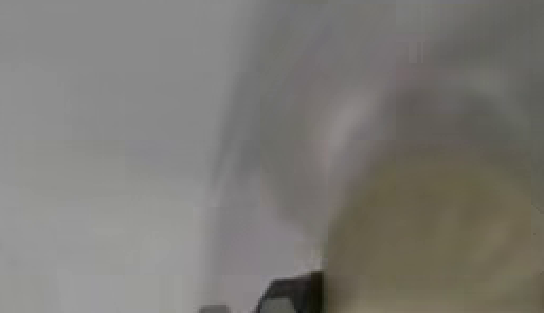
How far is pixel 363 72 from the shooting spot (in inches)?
9.50

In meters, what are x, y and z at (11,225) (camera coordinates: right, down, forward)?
(-0.094, 0.025, 0.280)

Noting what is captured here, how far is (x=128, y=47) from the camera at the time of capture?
263 mm

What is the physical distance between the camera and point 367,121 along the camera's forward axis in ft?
0.808

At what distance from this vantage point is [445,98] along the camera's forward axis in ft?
0.791

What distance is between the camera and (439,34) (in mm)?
236

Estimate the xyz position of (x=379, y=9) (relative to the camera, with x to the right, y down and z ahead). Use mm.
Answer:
(37, -51, 234)

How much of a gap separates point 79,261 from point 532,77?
0.592 feet

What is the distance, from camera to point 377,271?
218mm

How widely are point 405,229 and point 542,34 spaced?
8.5 cm

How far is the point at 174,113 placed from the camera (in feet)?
0.862

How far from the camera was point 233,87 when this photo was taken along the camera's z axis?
0.843ft

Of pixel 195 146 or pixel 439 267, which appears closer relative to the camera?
pixel 439 267

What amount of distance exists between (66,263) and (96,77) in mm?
71

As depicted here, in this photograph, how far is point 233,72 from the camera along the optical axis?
25.6 cm

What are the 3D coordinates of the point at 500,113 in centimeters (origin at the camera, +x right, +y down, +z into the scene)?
(8.2, -1.5, 23.8)

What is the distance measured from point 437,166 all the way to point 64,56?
0.462 feet

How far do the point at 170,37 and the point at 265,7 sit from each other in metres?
0.036
